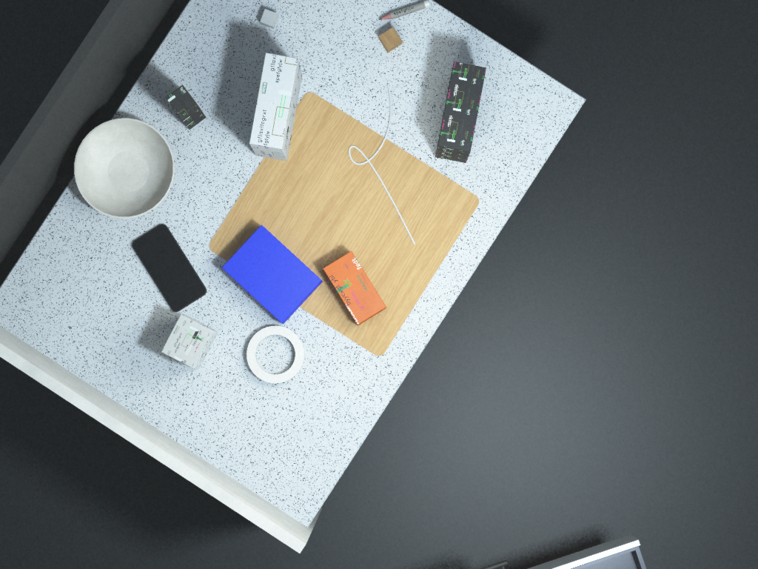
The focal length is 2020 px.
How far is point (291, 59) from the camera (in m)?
3.675
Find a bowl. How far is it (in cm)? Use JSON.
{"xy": [124, 168], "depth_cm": 386.9}
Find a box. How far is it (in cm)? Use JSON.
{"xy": [186, 107], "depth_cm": 368.8}
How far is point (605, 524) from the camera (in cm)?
449.9
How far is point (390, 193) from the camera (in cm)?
386.9
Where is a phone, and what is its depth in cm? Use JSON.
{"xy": [169, 267], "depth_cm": 385.6}
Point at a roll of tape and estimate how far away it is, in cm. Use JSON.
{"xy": [254, 361], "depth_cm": 383.2}
